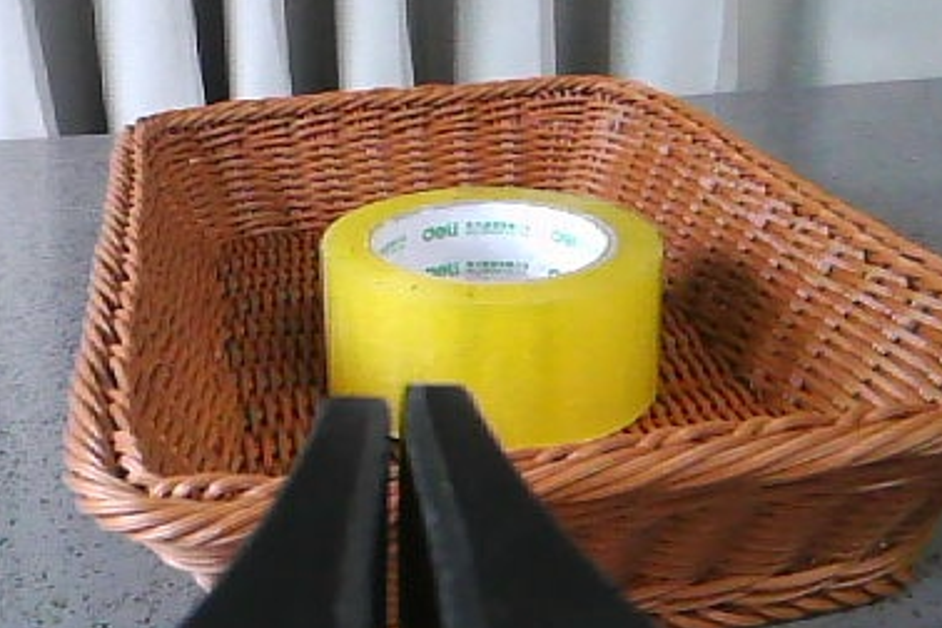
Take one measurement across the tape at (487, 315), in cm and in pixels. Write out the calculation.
Actual span ≈ 10.4 cm
Opposite edges: (325, 317), (659, 317)
Span in the image = 659 - 325 = 334 px
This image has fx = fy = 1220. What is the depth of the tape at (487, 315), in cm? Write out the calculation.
Distance = focal length × actual span / span in the image = 1220 × 10.4 / 334 = 38.0 cm
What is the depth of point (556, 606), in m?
0.076
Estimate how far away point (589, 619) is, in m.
0.074
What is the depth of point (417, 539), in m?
0.098
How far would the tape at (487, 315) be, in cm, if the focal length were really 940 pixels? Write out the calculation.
Distance = focal length × actual span / span in the image = 940 × 10.4 / 334 = 29.3 cm
